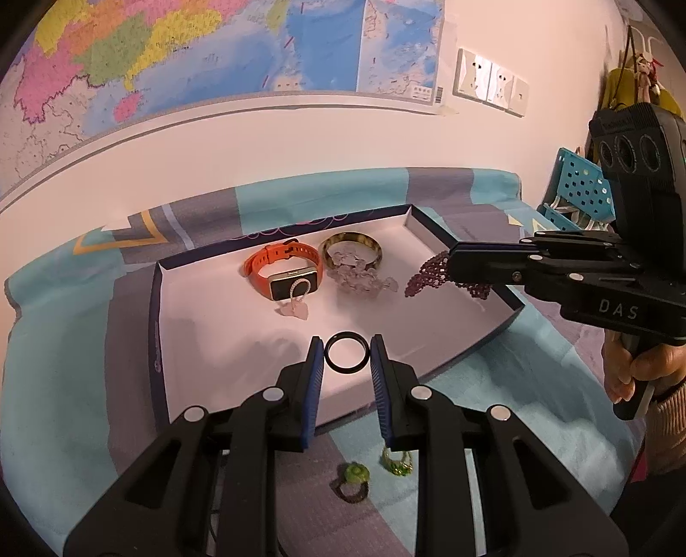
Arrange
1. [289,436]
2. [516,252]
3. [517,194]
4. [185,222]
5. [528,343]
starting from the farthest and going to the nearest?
[517,194] → [185,222] → [528,343] → [516,252] → [289,436]

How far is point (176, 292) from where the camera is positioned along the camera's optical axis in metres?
0.214

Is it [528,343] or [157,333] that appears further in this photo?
[528,343]

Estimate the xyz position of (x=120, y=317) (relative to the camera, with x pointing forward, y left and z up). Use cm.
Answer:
(18.3, 21.7, -3.9)

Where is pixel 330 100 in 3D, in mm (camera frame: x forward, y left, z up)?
(272, 18, 217)

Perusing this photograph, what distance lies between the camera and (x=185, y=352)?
173 millimetres

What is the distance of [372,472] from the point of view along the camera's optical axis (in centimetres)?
13.0

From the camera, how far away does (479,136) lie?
40.8cm

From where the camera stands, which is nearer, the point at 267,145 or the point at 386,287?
the point at 386,287

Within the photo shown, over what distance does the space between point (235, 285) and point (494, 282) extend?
0.210m

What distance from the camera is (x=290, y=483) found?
12.0cm

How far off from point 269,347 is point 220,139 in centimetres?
23.3

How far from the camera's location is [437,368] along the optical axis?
160 millimetres

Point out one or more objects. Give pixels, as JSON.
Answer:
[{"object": "black ring", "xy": [346, 352]}, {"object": "orange watch", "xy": [283, 270]}]

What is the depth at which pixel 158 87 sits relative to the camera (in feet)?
0.550

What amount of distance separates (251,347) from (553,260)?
0.662 ft

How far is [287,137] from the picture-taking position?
0.926ft

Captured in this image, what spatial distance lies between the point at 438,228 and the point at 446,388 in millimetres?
181
